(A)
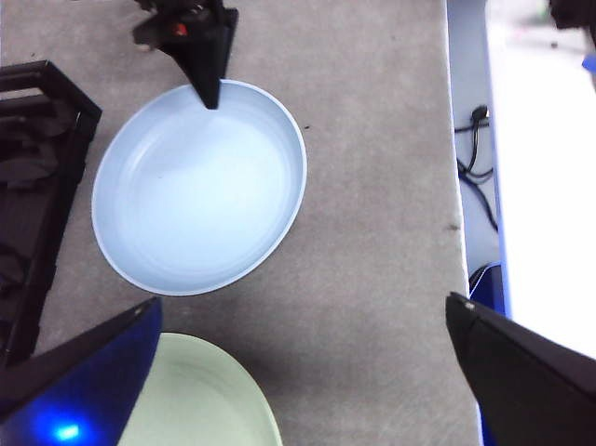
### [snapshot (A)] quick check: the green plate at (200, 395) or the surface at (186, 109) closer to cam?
the green plate at (200, 395)

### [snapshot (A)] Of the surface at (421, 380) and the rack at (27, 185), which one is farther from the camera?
the rack at (27, 185)

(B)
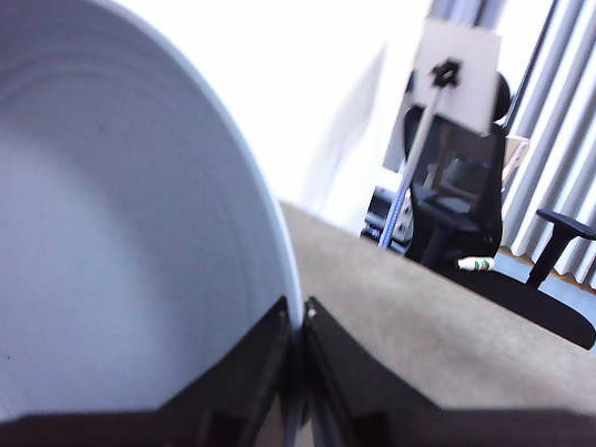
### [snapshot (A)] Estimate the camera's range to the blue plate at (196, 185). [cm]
39.5 centimeters

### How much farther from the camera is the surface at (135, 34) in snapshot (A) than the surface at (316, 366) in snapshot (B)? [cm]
24.7 centimeters

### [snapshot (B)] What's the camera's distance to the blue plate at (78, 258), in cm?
17.7 centimeters

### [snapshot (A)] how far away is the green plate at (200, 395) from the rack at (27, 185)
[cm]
28.7 centimeters

